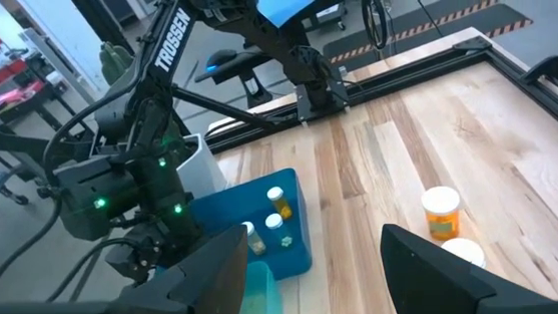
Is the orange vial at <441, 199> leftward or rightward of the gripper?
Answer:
right
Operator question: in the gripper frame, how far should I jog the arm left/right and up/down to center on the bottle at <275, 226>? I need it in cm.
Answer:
left by 2.3 centimetres / down by 18.7 centimetres
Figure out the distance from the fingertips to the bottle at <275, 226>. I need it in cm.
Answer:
40.4 centimetres
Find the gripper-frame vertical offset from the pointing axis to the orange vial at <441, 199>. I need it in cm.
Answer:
down by 11.0 centimetres
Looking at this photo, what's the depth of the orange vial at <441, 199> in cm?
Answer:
41.7 centimetres
